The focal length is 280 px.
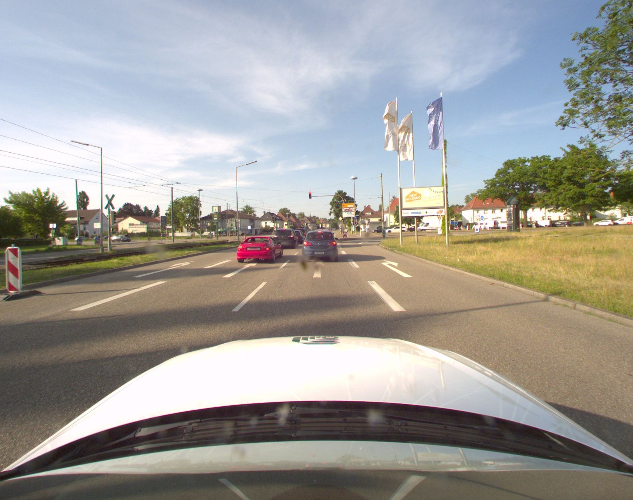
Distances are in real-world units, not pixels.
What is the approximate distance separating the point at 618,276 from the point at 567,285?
3.10 metres

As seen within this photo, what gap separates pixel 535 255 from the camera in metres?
13.5

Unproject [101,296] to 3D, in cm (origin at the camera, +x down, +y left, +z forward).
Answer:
(106, 499, 657)

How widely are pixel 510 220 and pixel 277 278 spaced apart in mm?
40875

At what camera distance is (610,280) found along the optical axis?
26.1ft

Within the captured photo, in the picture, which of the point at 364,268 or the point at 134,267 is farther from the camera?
the point at 134,267

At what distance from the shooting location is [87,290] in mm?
7323

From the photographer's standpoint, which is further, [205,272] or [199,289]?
[205,272]

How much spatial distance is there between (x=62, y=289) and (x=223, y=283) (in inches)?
165

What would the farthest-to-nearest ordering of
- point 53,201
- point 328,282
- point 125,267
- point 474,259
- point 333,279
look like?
point 53,201 → point 474,259 → point 125,267 → point 333,279 → point 328,282

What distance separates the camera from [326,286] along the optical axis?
7504 mm

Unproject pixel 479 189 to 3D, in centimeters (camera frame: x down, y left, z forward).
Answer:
(-1316, -3547, 6149)

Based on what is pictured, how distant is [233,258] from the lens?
15112 mm

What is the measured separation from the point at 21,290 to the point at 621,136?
54.7ft

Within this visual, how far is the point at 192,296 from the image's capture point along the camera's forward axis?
6504 millimetres

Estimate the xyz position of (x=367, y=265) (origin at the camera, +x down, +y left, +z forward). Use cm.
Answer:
(62, -207, 1172)

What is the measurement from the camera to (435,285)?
7.73 m

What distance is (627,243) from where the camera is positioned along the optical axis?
16406 millimetres

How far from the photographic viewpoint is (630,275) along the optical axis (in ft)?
27.0

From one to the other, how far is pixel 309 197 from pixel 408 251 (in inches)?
1228

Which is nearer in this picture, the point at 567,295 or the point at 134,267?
the point at 567,295

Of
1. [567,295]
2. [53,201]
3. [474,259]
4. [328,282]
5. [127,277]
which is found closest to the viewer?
[567,295]

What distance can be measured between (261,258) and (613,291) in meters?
10.9
